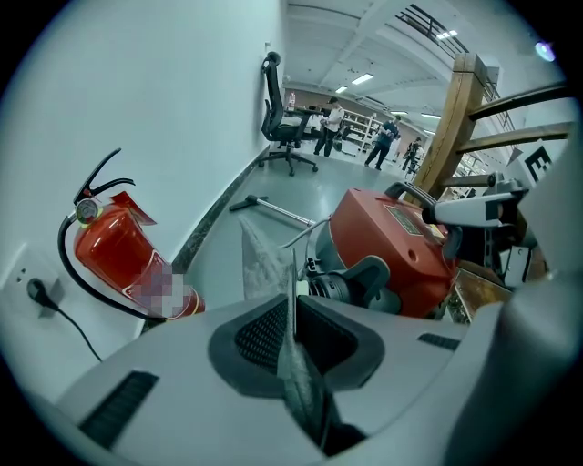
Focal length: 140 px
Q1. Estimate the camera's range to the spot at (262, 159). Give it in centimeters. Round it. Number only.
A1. 141

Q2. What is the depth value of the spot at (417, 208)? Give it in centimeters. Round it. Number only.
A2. 22

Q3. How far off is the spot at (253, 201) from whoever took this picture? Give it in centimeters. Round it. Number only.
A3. 80

